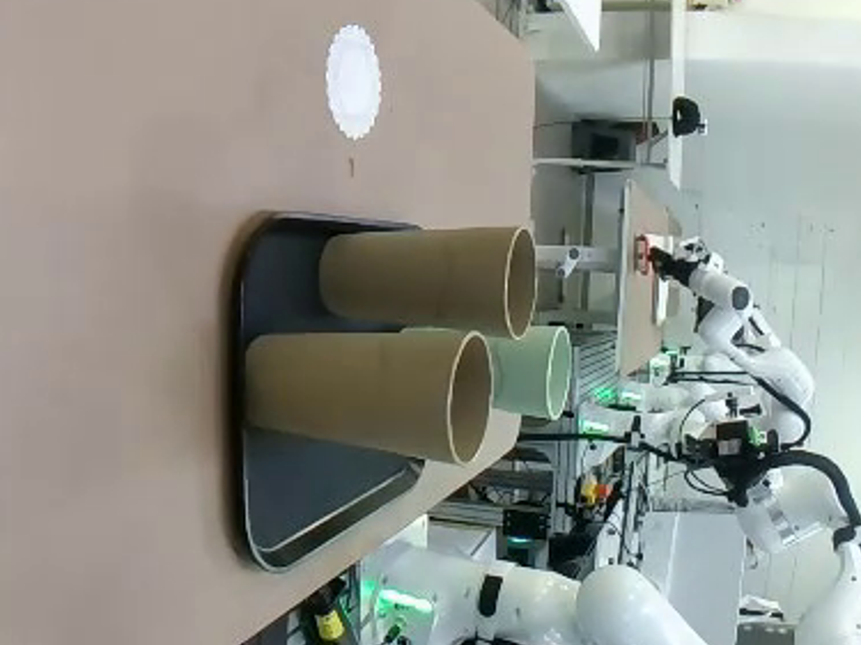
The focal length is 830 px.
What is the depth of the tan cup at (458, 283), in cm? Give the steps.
Physical span ≈ 17.0 cm
Edge pixels: (320, 283), (536, 283)
Apparent span = 536 - 320 = 216 px
Depth = focal length × physical span / apparent span = 830 × 17.0 / 216 = 65.3 cm
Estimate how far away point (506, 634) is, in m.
1.106
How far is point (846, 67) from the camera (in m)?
3.664
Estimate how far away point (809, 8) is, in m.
4.529
